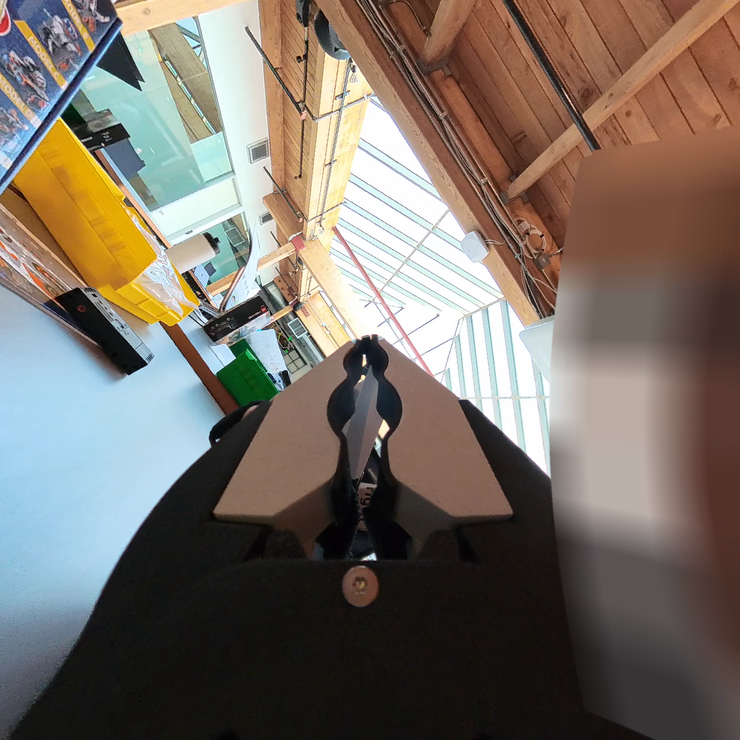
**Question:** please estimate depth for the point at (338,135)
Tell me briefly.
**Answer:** 15.0 feet from the camera.

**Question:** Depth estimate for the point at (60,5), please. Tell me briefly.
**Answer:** Looks like 0.8 feet.

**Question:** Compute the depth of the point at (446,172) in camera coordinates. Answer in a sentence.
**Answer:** The point at (446,172) sits about 8.4 feet away.

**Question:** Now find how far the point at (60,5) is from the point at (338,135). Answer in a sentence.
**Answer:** That's roughly 17.6 feet.

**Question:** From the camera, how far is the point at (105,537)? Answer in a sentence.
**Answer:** The point at (105,537) sits about 0.6 feet away.

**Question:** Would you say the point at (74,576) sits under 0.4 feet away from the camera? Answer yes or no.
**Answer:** no

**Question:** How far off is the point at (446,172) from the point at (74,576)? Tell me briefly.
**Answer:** approx 10.1 feet

